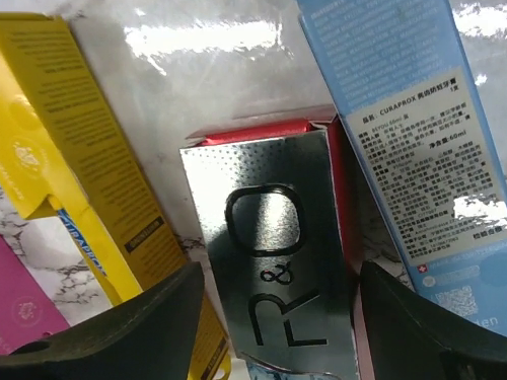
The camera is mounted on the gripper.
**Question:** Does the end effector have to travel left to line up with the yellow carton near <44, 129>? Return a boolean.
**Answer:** true

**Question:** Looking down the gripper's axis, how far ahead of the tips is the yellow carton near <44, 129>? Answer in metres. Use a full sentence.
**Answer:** The remaining forward travel before the fingers are even with the yellow carton near <44, 129> is 0.026 m.

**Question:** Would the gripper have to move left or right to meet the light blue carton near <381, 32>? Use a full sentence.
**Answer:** From the hand's current position, the light blue carton near <381, 32> is to the right.

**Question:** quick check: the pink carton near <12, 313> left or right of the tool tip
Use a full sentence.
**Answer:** In the photo, the pink carton near <12, 313> is found to the left of the gripper.

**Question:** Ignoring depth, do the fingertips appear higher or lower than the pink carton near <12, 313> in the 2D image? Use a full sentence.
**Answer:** The fingertips are higher in the 2D image.

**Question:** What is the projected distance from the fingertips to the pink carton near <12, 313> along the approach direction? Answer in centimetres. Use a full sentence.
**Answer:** The fingertips would draw even with the pink carton near <12, 313> after a forward move of 0.9 cm.

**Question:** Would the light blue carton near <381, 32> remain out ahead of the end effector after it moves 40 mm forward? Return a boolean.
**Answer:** false

